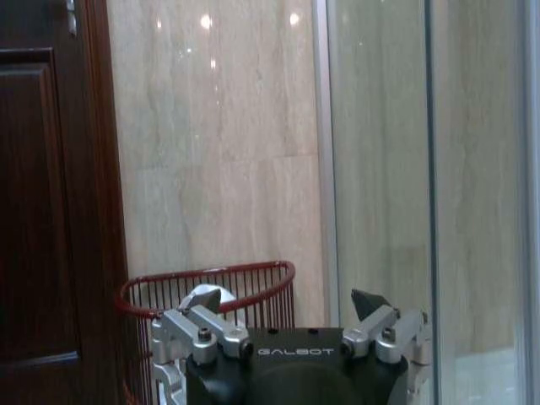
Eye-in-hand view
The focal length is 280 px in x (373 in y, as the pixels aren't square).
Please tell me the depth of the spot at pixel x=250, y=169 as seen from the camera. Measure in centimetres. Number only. 69.8
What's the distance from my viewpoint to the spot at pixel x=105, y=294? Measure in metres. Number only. 0.668
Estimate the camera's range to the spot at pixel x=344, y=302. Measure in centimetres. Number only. 66.8
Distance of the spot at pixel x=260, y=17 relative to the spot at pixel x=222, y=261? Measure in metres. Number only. 0.473
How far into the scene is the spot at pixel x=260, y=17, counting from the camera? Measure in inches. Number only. 27.1
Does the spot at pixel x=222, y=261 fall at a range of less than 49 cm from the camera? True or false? false
